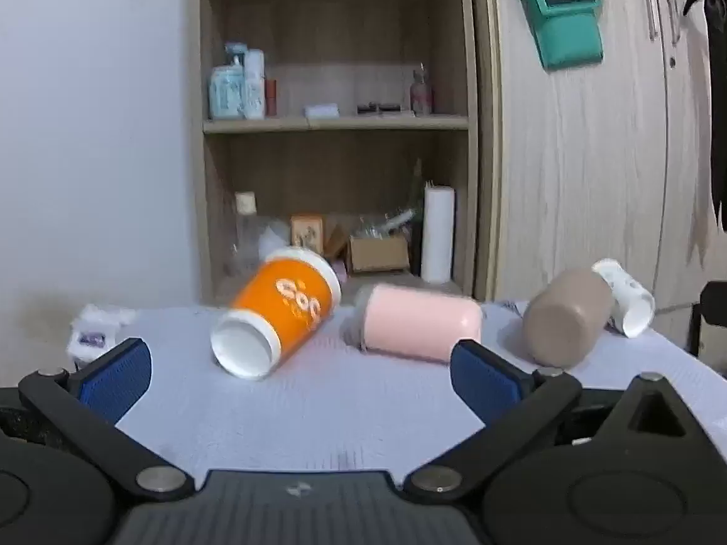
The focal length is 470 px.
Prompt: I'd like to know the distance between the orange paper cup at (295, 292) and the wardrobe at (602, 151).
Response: 64.4 centimetres

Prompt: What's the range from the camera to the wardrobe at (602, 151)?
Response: 70.1 centimetres

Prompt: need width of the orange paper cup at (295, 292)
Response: 7.3 centimetres

